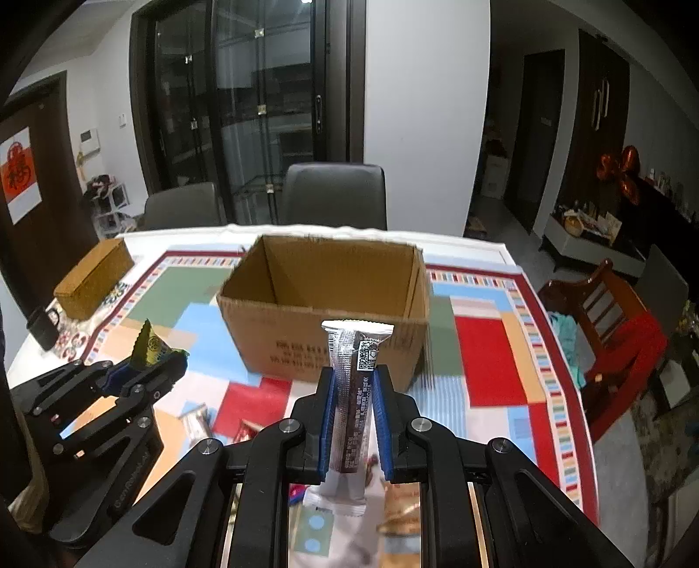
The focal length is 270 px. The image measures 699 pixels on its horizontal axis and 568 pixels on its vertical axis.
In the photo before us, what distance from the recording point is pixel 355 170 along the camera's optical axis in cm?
86.6

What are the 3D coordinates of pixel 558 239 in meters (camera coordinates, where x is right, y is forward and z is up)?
(1.723, 1.749, 0.520)

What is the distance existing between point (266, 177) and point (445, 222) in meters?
1.096

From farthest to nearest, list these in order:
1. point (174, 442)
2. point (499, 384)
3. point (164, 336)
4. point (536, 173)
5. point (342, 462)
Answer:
point (536, 173)
point (164, 336)
point (499, 384)
point (174, 442)
point (342, 462)

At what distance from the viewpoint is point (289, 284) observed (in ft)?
1.400

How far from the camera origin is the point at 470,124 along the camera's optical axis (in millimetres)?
1013

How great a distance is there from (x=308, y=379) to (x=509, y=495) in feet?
1.077

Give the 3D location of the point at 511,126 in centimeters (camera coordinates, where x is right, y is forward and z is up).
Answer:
(196.3, 239.4, 216.5)

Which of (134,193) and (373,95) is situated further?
(134,193)

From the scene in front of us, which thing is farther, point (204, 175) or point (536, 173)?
point (536, 173)

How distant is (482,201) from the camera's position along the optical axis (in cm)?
293.4

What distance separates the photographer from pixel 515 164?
2573mm

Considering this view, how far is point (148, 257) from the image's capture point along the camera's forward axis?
63.2 centimetres

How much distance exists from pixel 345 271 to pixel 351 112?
1.108 meters

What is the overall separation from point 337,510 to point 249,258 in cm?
31.7

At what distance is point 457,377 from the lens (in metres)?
0.368

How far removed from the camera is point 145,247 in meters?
0.682

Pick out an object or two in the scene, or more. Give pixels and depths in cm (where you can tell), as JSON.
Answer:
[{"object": "dark mug", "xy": [42, 326]}, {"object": "long dark-and-clear snack bar wrapper", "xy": [355, 393]}, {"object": "red wooden chair", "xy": [612, 328]}, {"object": "box", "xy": [323, 302], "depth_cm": 44.2}]
